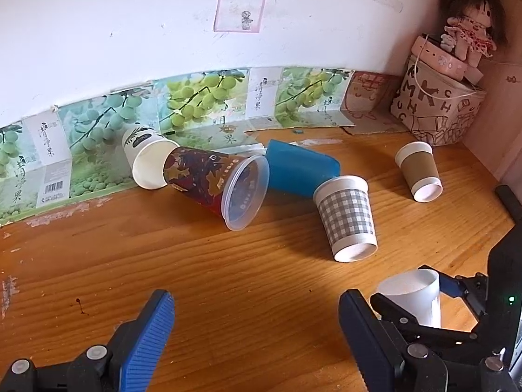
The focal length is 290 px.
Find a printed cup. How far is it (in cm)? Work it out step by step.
Pixel: (342, 201)
Opposite edges: (323, 226), (371, 210)
Size in pixels = √((371 - 323)² + (226 - 210)²) = 51 px
Physical size ≈ 5.8 cm
Distance = focal length · physical size / size in pixels = 290 · 5.8 / 51 = 33.0 cm
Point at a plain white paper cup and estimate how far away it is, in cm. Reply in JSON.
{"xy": [145, 149], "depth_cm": 32.4}
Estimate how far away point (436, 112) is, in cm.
47.9
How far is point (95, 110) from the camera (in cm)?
35.5
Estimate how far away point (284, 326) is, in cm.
27.7
